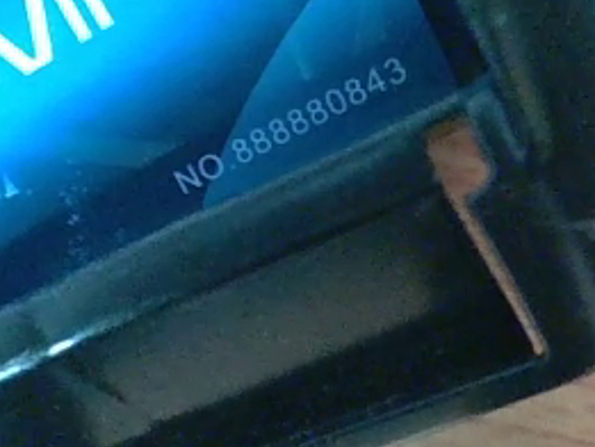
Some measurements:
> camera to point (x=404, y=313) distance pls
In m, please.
0.063 m
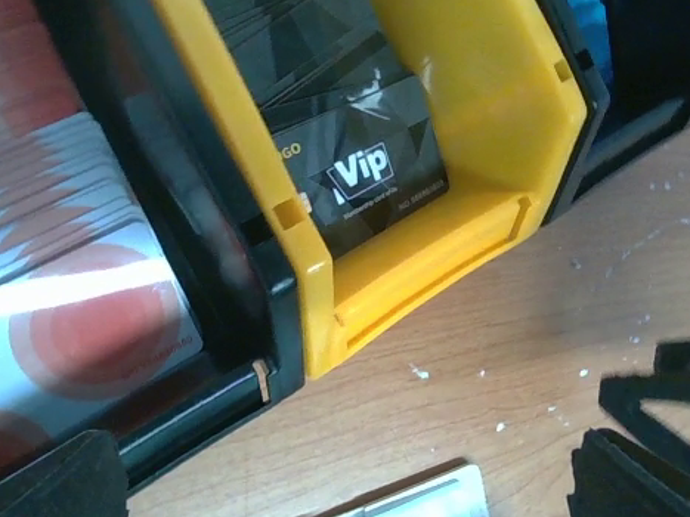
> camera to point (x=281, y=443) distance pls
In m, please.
0.228 m
